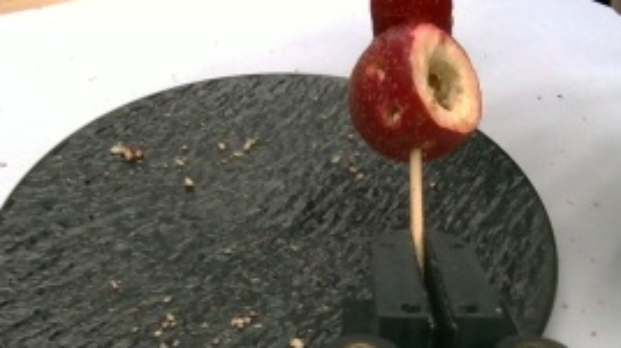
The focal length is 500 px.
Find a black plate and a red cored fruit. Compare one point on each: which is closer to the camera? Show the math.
Black plate: at (158, 279), depth ≈ 18.0 cm
Red cored fruit: at (415, 93), depth ≈ 9.5 cm
Comparison: 9.5 < 18.0
Closer: red cored fruit
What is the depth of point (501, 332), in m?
0.08
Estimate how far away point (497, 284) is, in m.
0.18
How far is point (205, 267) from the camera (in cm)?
18.7
